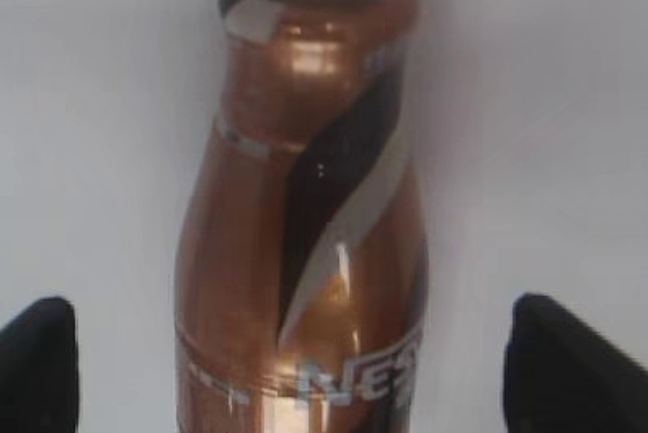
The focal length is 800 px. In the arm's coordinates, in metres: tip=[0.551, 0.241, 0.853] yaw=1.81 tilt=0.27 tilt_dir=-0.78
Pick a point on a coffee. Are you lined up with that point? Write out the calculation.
Coffee: at (307, 252)
Spot straight below the gripper: (333, 223)
Error right in the picture ≈ -0.004 m
Error up in the picture ≈ -0.006 m
Picture right, in the arm's axes = (cos(yaw), sin(yaw)) = (cos(1.81), sin(1.81)) = (-0.237, 0.972)
Picture up, in the arm's axes = (-sin(yaw), cos(yaw)) = (-0.972, -0.237)
Move = error right × picture right + error up × picture up = -0.004 × (-0.237, 0.972) + (-0.006) × (-0.972, -0.237) = (0.007, -0.002) m
Goal = tip + move = (0.551, 0.241) + (0.007, -0.002) = (0.558, 0.239) m
Distance to move = √(0.007² + (-0.002)²) = 0.007 m
Lined up (within 0.02 m)? 0.007 < 0.02, so yes
